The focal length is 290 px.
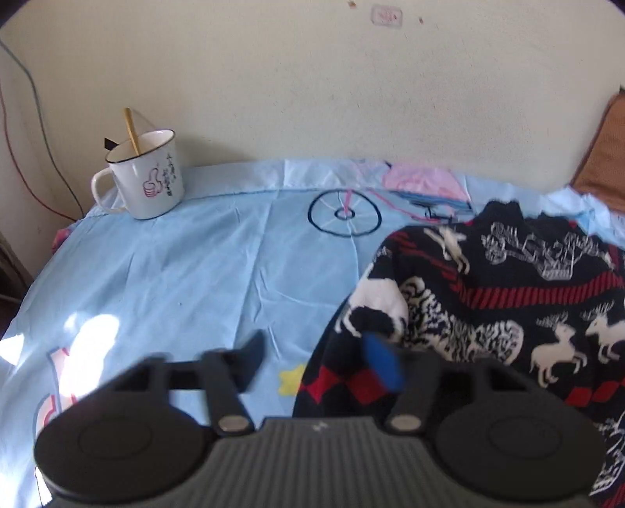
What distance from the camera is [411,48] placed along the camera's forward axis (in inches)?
9.60

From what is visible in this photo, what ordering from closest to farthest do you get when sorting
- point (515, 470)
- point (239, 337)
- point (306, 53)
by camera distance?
point (515, 470), point (239, 337), point (306, 53)

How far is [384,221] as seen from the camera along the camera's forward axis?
0.290 meters

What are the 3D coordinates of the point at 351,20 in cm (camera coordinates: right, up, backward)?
(3.4, 26.5, -22.6)

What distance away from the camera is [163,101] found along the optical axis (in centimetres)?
28.7

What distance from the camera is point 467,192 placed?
341 millimetres

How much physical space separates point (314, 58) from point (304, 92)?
0.045 m

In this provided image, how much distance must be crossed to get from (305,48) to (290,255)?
0.230 meters

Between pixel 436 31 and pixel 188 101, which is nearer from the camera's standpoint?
pixel 436 31

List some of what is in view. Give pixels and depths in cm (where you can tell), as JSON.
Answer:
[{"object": "white enamel mug", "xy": [148, 180], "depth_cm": 26.7}, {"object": "dark knitted sweater", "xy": [508, 296]}, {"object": "light blue bedsheet", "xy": [175, 273], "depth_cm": 23.6}]

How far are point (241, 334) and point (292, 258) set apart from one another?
0.275ft

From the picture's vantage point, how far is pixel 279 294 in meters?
0.225

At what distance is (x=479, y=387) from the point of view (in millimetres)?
68

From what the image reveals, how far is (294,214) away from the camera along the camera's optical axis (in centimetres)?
29.2

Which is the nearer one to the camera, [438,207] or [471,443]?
[471,443]

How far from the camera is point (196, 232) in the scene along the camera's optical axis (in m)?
0.268

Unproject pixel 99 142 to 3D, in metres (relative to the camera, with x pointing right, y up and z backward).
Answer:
(-0.333, 0.190, -0.313)

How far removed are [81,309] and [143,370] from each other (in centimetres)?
20.5
